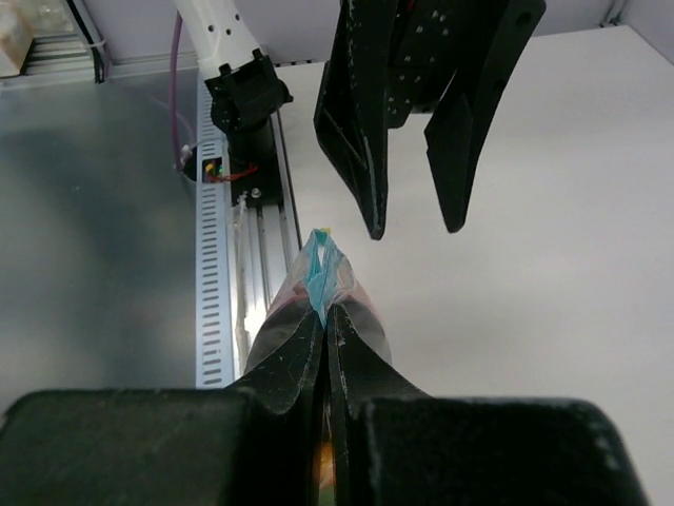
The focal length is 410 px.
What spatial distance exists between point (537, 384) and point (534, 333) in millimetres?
56

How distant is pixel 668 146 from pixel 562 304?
1.162 ft

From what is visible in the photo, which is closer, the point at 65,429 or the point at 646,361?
the point at 65,429

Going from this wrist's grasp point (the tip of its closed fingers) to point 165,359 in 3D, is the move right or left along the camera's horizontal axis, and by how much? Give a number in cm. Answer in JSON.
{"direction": "left", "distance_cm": 17.9}

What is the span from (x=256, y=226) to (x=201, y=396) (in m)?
0.514

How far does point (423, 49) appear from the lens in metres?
0.214

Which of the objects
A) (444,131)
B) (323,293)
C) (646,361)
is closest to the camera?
(323,293)

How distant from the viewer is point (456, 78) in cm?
22.7

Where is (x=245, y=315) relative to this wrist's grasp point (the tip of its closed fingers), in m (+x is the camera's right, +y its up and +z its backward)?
(-0.099, -0.047, -0.317)

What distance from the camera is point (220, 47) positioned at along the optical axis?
459 mm

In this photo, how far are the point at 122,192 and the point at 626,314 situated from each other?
657 mm

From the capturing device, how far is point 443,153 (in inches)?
9.59

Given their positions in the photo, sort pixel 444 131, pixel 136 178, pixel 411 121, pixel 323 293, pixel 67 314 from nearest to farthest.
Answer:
pixel 323 293 → pixel 444 131 → pixel 67 314 → pixel 136 178 → pixel 411 121

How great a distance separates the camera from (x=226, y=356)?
43.9 cm

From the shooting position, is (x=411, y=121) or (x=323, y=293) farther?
(x=411, y=121)

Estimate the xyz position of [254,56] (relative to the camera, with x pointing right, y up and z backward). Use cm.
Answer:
(-9.7, 23.4, -48.0)

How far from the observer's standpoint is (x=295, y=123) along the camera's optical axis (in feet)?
2.142

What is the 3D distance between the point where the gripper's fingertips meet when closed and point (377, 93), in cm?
11.4

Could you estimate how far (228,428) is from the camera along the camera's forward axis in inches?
1.26

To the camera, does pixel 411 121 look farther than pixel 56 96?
No

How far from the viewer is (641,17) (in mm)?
797

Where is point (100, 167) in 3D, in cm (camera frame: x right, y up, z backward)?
(-35.0, 13.2, -60.6)

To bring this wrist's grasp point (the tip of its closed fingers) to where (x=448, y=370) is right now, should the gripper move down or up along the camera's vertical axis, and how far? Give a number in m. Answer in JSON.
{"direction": "down", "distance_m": 0.098}

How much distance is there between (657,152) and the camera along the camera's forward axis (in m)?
0.604

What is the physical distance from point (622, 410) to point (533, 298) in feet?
0.449

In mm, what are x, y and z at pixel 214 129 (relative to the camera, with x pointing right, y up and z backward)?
(-192, 199, -644)

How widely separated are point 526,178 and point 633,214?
5.59 inches
